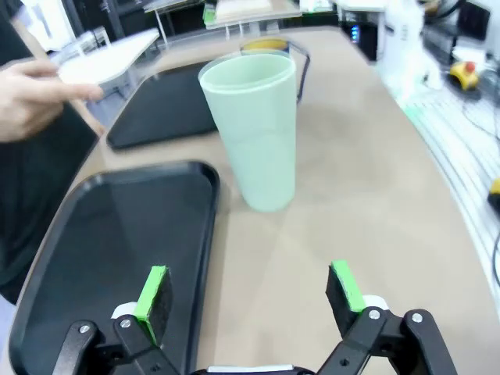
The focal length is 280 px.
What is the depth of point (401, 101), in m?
0.701
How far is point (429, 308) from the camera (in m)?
0.212
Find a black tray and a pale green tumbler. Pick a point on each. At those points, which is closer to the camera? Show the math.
Black tray: pixel (127, 222), depth: about 34.8 cm
Pale green tumbler: pixel (248, 89), depth: about 21.1 cm
Compare the depths: 21.1 < 34.8
Closer: pale green tumbler
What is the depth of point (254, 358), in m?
0.215
